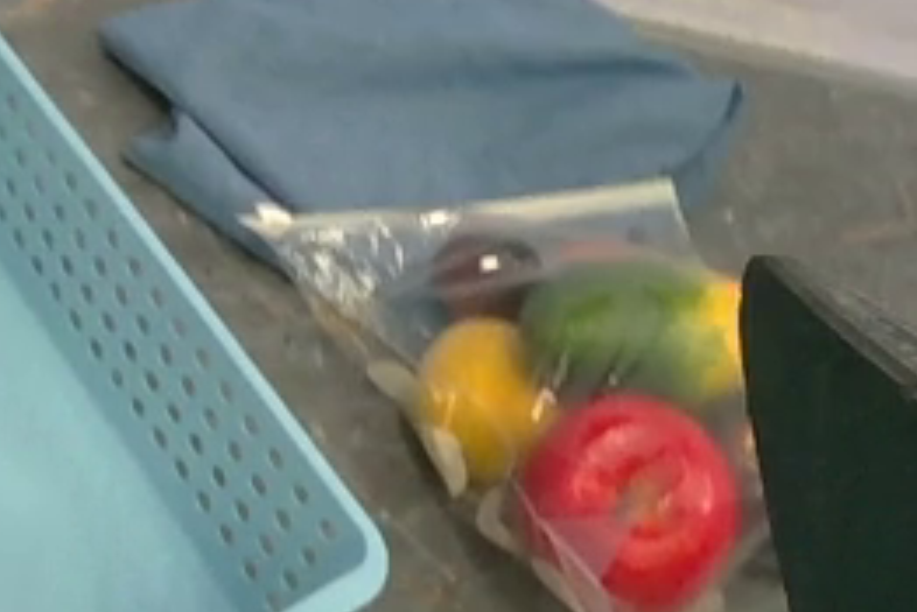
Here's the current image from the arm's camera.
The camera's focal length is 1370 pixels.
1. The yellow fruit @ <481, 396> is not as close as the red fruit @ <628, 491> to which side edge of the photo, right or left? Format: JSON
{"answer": "right"}
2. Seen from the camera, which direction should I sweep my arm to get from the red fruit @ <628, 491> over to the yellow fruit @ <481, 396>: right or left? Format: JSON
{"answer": "left"}
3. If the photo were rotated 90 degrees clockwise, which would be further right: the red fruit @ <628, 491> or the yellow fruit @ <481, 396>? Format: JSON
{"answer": "the yellow fruit"}
